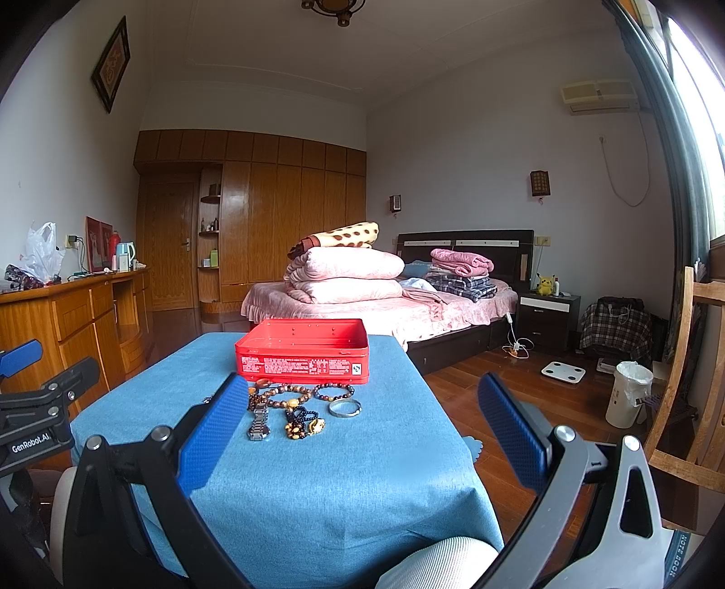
Please report the distance between the lens and the spot at 298,238.
388 cm.
For my depth test, please say which of the spot at 157,149 and the spot at 485,450 is the farther object.
The spot at 157,149.
At what distance from the camera does the spot at 570,306 appear?
168 cm.
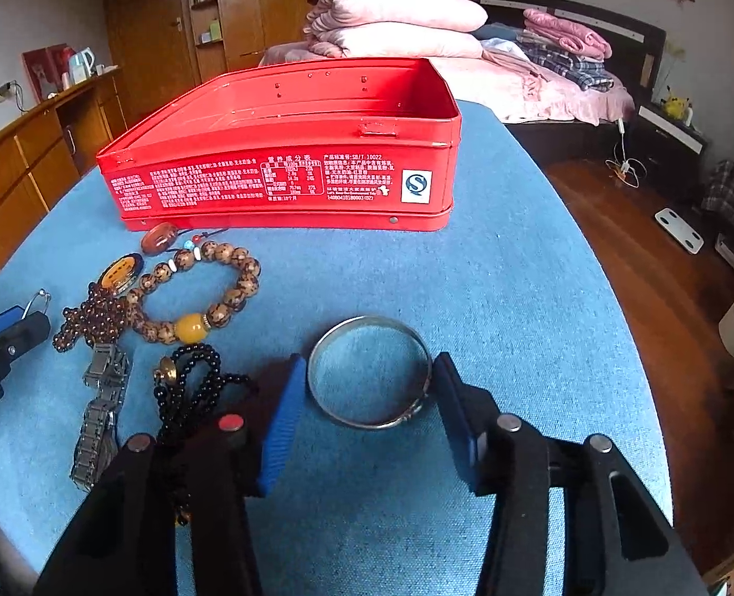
Please report the distance between the lens and the spot at 594,271.
16 cm.
For my depth test, please say which of the spot at 350,112 and the spot at 116,260 is the farther object.
The spot at 350,112.
At what distance from the camera does the spot at 277,534 appear?
8 cm.
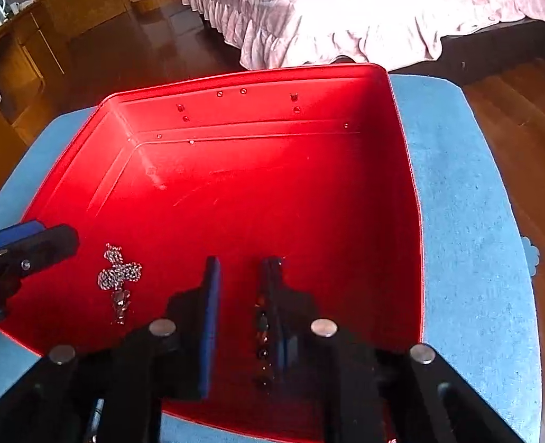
Please report the distance between the lens and the spot at 374,112.
23 cm.
For my depth test, please say which of the spot at 107,231 and the spot at 66,7 is the farther object.
The spot at 66,7.
At what distance from the camera does the spot at 72,248 appear?
15 cm.
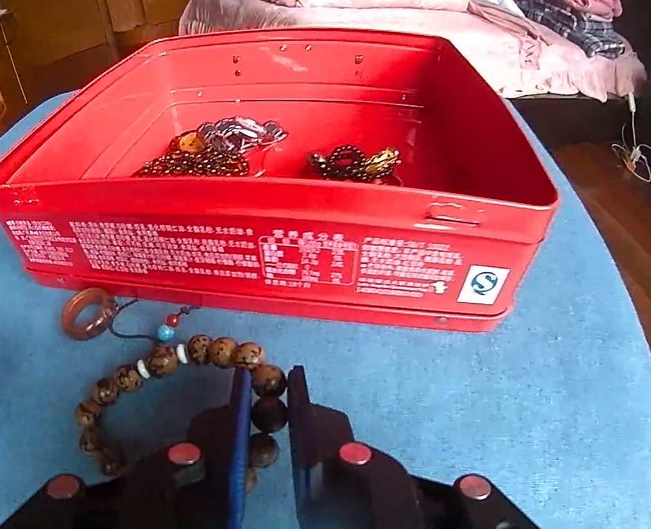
Please report the distance between the lens and the spot at 475,79.
20 cm.
For my depth test, please say which of the spot at 424,375 and the spot at 400,127 is the farther object.
The spot at 400,127.
At what distance from the camera does the spot at 582,470 appear?
12 cm.
